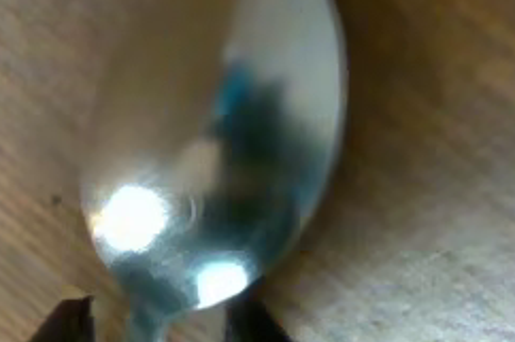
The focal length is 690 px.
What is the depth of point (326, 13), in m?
0.075
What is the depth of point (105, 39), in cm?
8.6
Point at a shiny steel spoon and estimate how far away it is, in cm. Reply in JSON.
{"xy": [218, 120], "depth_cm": 7.8}
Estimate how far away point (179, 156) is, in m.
0.080
